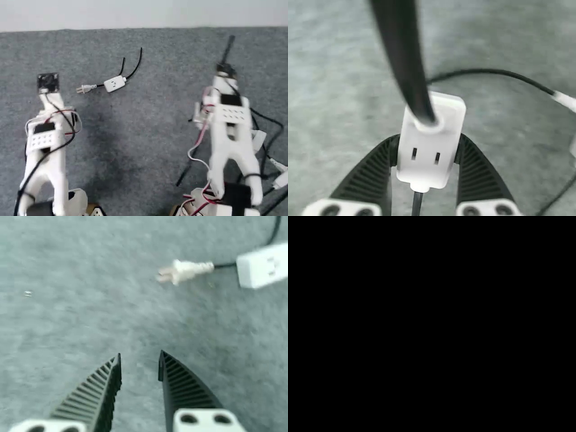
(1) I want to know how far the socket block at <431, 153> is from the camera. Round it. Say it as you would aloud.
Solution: Eleven centimetres
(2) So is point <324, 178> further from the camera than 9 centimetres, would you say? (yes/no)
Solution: Yes
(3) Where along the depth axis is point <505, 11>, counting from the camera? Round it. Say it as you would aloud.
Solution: Sixteen centimetres
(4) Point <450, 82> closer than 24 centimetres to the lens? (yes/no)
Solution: Yes
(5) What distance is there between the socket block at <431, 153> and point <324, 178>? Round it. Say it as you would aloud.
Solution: Fourteen centimetres
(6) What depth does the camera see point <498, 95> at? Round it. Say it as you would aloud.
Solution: Seventeen centimetres
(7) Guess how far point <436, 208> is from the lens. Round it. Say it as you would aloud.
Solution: Twenty centimetres
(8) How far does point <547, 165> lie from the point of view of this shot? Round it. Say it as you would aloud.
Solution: Eighteen centimetres
